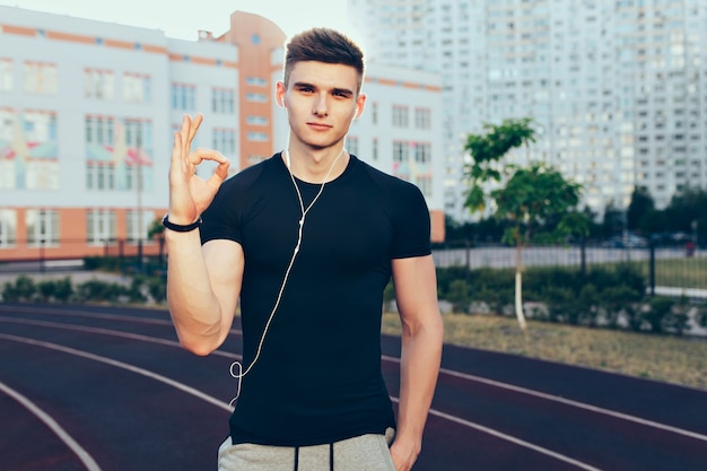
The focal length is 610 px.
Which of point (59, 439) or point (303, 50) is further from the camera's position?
point (59, 439)

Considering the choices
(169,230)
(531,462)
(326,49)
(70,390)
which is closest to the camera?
(169,230)

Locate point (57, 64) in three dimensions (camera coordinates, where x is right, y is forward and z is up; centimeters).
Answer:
(-1857, 3809, 1068)

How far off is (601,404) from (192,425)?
4863mm

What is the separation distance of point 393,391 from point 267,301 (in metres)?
6.50

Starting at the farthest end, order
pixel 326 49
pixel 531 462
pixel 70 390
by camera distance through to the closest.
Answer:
pixel 70 390 → pixel 531 462 → pixel 326 49

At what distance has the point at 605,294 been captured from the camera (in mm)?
13789

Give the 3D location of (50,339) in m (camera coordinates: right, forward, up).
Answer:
(-6.02, 12.08, -2.06)

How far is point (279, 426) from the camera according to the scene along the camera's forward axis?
1.79 metres

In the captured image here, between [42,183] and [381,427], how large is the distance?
41.2 metres

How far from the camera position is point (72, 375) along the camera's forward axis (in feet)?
30.0

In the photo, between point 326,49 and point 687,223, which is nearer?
point 326,49

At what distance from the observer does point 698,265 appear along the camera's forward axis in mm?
29219

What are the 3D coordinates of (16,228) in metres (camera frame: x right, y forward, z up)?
(-20.45, 36.91, 0.41)

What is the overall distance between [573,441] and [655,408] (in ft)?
6.10

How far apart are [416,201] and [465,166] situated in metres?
10.8

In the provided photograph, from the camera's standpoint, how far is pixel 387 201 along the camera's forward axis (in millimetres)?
1963

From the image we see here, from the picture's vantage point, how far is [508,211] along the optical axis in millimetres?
12180

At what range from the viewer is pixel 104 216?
131 feet

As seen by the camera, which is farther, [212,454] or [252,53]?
[252,53]

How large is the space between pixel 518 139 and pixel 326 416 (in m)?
10.8

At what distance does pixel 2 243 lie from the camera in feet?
120

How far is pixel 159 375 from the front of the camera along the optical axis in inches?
354
